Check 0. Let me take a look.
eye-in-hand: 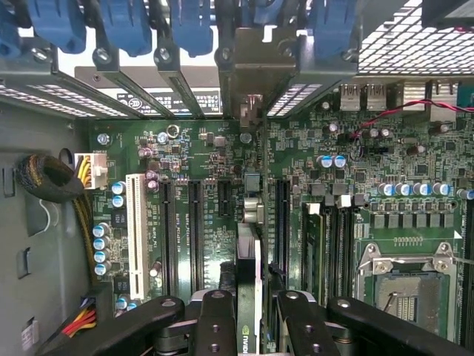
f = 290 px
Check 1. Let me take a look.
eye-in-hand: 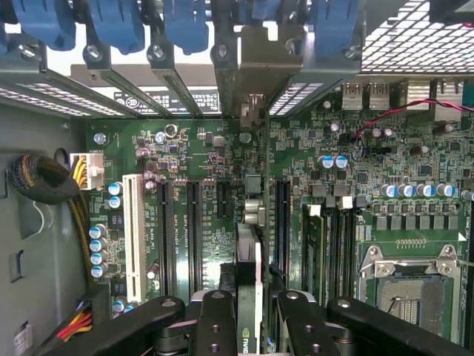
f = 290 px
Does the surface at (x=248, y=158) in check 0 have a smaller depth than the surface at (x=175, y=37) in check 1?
No.
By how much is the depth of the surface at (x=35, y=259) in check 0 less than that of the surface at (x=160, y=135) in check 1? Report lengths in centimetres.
4.3 cm.
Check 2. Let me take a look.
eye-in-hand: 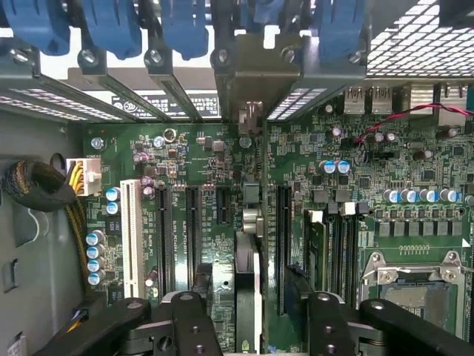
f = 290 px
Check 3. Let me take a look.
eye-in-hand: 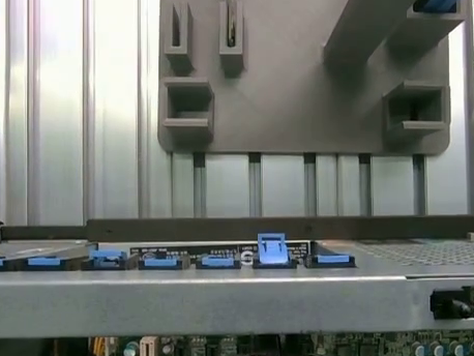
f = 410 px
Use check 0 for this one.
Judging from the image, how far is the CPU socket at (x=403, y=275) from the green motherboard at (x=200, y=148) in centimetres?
17.8 cm.
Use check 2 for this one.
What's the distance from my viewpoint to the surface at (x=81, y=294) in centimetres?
20.3 cm.
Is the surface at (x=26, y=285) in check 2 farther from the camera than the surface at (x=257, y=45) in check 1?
Yes.
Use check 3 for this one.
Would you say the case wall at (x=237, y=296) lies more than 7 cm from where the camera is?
Yes.
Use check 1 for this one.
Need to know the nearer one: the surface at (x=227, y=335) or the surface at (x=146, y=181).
The surface at (x=227, y=335).
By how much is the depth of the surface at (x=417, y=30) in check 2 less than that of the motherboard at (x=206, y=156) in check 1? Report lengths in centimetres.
10.3 cm.
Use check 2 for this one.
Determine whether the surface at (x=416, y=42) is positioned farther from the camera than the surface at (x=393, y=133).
No.
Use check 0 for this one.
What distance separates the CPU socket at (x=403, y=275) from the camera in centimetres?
21.6 cm.
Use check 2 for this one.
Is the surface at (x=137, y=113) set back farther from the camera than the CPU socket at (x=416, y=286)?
No.
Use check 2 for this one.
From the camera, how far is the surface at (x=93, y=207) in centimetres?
20.0 cm.
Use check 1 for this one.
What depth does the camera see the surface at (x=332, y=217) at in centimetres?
20.6 cm.
